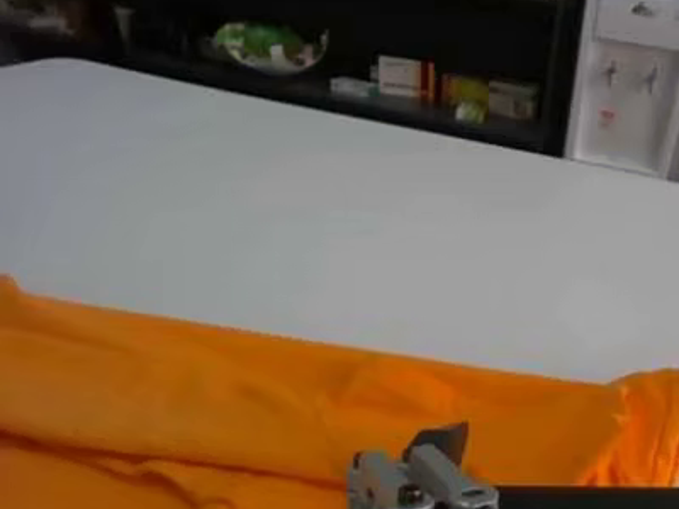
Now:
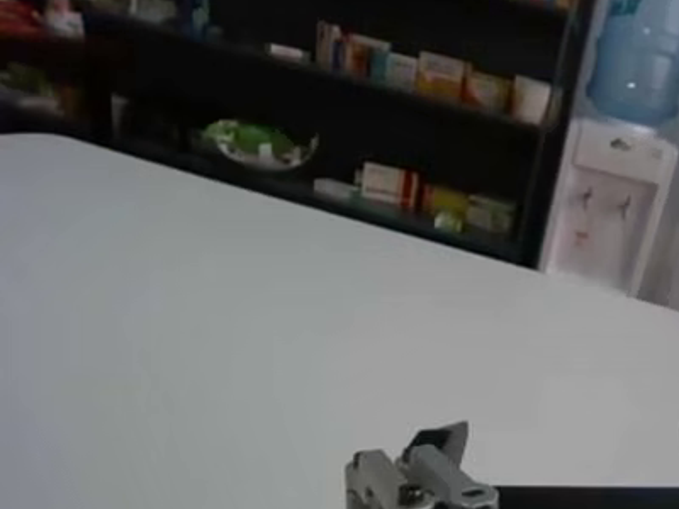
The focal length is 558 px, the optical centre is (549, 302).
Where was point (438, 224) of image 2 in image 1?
[460, 116]
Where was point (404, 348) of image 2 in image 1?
[430, 246]
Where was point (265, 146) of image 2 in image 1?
[276, 48]
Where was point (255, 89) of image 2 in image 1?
out of view
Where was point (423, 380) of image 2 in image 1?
[449, 275]
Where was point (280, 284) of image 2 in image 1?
[307, 192]
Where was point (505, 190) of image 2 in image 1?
[527, 73]
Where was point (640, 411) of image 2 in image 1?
[659, 290]
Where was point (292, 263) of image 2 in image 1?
[315, 171]
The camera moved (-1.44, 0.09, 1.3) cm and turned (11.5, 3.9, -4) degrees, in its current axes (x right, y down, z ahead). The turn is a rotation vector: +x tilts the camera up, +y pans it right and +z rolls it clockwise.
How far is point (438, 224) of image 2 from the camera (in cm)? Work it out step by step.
In image 1: (460, 116)
Lens distortion: small
With the camera's turn undone = (460, 116) rotated by (-11.5, -3.9, 4) degrees = (434, 226)
Parallax in x = 434 - 438 = -4 px, too small to triangulate
Estimated depth ~ 172.1 cm
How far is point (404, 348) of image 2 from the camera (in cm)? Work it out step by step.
In image 1: (430, 246)
Lens distortion: small
With the camera's turn undone = (430, 246) rotated by (-11.5, -3.9, 4) degrees = (390, 349)
Parallax in x = 390 - 404 = -14 px
Pixels from centre = 390 - 549 = -159 px
Depth = (focal length * move right - pixels from centre * move ahead) / parallax = (558 * (-1.44) - (-159) * 1.3) / (-14) = (-803.52 - (-206.7)) / (-14) = -596.82 / (-14) = 42.6 cm
